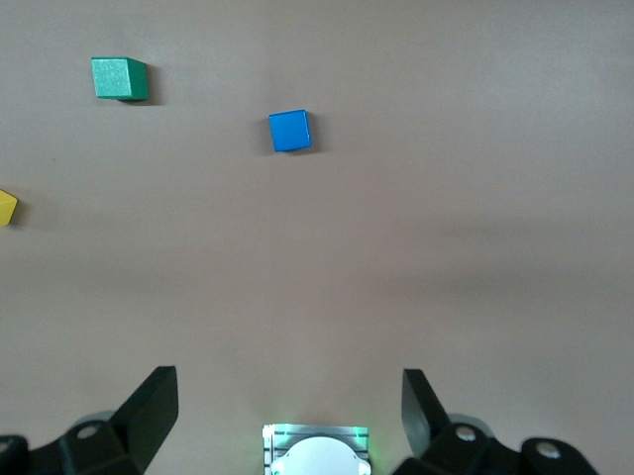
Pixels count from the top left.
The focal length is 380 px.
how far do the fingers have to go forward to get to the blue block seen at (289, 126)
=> about 35.9 centimetres
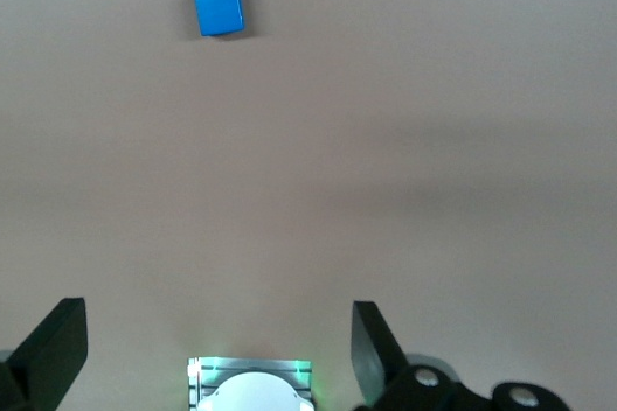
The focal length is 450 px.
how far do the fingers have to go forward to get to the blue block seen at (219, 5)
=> about 36.0 centimetres
